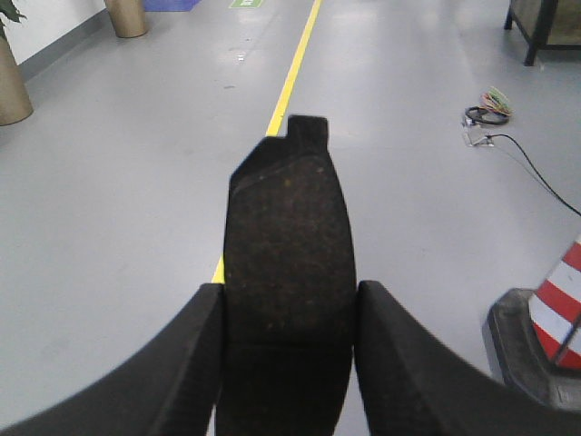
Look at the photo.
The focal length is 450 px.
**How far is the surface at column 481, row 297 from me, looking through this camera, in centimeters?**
I'd estimate 138.1 centimeters.

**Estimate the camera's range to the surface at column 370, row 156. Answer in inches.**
Somewhere near 78.6 inches.

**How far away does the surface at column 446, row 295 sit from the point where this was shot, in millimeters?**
It's roughly 1393 millimeters from the lens.

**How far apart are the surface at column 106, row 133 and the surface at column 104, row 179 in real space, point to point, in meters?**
0.416 meters

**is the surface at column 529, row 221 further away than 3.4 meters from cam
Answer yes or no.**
no

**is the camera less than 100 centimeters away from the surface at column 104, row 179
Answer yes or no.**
no

